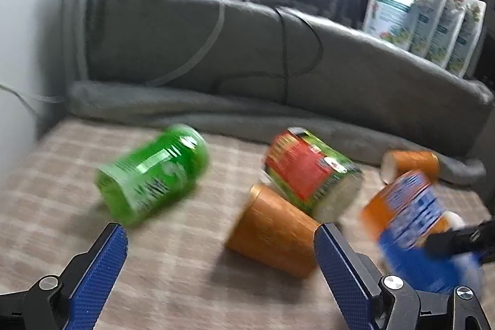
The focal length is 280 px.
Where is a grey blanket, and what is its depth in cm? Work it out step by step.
Location: (247, 119)
Edges: (243, 139), (250, 99)
Span in the image = sqrt((250 - 243)**2 + (139 - 99)**2) = 41 px
Actual span ~ 6.4 cm
Depth = focal length * actual span / span in the image = 280 * 6.4 / 41 = 43.7 cm
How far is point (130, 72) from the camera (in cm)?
42.6
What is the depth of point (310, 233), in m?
0.221
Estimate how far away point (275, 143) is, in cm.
31.8
